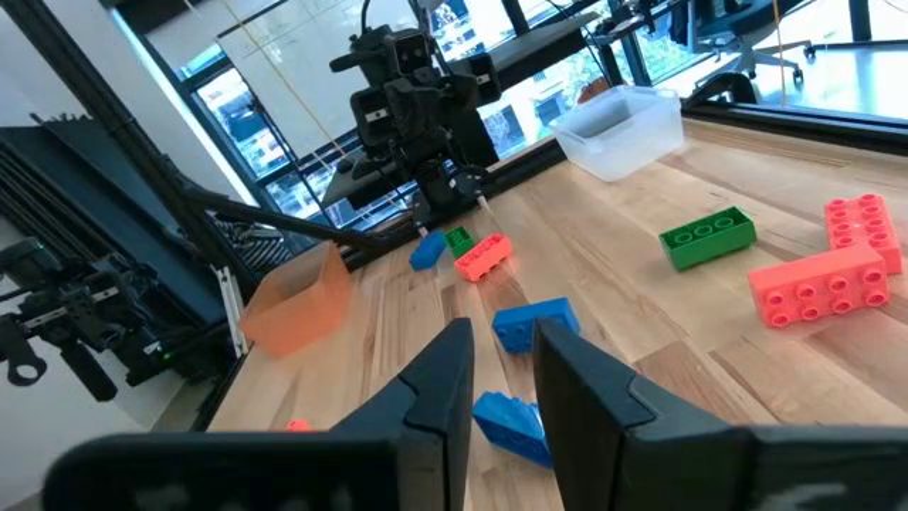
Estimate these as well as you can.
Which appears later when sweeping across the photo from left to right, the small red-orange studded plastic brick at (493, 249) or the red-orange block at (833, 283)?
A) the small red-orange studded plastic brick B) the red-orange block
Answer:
B)
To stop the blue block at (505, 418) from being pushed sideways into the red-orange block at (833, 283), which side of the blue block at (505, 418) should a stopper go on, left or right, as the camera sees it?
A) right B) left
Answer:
A)
